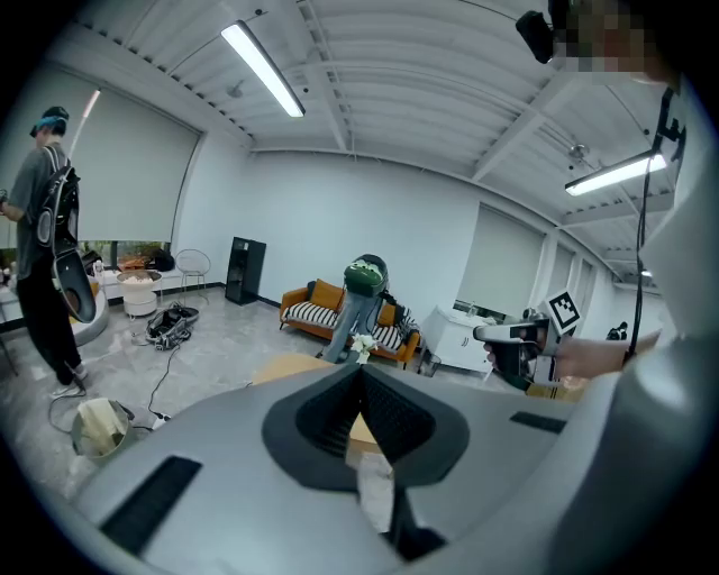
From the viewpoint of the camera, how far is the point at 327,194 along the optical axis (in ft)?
7.65

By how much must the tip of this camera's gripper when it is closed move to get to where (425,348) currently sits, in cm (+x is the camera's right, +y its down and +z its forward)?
(98.5, 90.2, 223.7)

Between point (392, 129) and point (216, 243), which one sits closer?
point (392, 129)

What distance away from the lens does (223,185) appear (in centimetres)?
213.3

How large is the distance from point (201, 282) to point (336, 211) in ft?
8.42

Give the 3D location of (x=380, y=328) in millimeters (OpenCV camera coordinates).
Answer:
(266, 538, 2037)

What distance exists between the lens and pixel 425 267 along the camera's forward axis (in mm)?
2290

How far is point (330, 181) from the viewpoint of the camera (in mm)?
2300

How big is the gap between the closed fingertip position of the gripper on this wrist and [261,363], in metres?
1.72

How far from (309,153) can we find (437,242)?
2.44 metres

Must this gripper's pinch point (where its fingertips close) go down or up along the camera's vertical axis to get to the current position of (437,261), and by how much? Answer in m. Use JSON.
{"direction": "up", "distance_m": 0.388}

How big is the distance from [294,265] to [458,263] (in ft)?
8.04

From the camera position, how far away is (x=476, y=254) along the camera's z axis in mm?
2250

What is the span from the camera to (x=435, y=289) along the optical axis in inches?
90.85

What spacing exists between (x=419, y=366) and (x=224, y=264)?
366.0 cm

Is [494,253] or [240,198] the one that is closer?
[494,253]

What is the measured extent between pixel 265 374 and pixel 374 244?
6.605 feet

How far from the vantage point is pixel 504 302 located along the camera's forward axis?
2.31 meters

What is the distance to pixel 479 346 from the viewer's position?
1.88 meters

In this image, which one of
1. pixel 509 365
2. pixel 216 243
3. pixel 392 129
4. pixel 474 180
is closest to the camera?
pixel 509 365

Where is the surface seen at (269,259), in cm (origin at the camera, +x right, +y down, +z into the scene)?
(-147.0, -40.9, 258.8)

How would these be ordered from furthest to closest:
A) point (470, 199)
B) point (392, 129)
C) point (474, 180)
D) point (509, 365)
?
point (470, 199)
point (474, 180)
point (392, 129)
point (509, 365)

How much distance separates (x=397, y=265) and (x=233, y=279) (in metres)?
2.49

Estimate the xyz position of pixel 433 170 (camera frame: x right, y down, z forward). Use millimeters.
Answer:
(1015, -1566, 1946)

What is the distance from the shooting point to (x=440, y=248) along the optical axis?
2.23 meters

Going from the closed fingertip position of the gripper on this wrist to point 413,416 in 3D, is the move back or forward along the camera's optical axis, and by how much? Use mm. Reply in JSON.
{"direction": "back", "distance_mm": 46}

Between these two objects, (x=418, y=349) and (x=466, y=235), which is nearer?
(x=466, y=235)
